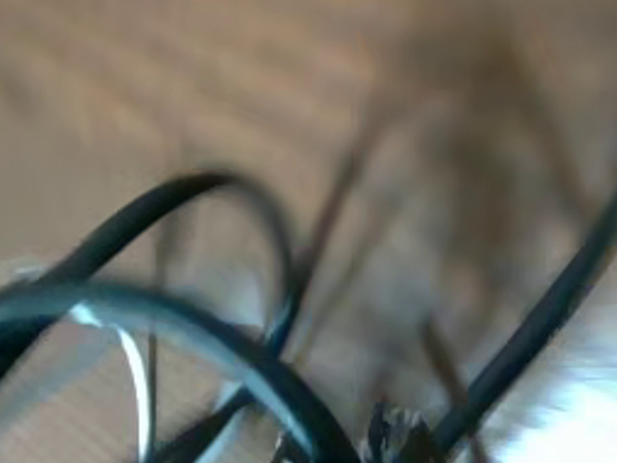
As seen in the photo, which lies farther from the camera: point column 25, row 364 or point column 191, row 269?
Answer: point column 25, row 364
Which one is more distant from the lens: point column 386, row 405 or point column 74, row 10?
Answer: point column 74, row 10
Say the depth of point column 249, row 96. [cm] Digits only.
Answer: 18.7
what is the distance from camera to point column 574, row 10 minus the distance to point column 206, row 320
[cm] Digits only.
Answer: -6.1
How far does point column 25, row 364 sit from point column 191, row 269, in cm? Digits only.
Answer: 8.1
